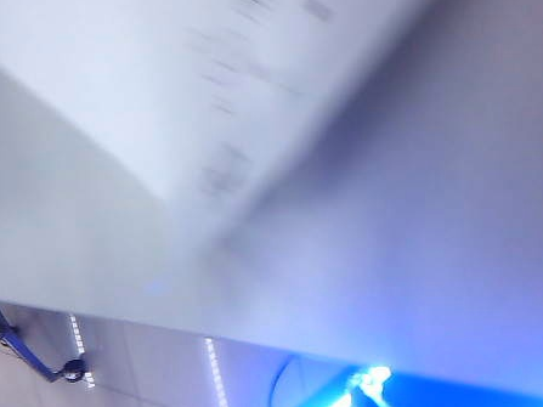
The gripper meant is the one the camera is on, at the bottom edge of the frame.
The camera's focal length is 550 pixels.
Q1. Vertical misalignment, gripper frame, to the blurred paper located at (x=188, y=23): how much and which way in cm? Positive means down.
A1. -3.1

Q2. Going 6.1 cm along the direction the fingers point: short of the blurred paper located at (x=188, y=23) still? Write 1 for yes and 0 for no.
A2. 1

